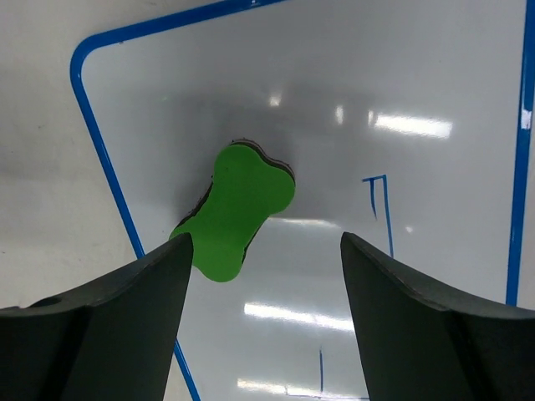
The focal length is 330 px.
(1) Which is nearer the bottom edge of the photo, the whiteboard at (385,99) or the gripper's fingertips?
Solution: the gripper's fingertips
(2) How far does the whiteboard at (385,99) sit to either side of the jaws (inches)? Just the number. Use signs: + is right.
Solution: 2.2
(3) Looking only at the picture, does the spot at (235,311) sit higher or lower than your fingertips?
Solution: lower
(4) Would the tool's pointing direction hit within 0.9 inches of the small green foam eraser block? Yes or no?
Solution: yes
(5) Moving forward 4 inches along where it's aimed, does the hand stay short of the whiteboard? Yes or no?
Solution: no
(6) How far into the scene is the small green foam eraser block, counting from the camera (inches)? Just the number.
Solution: 6.2
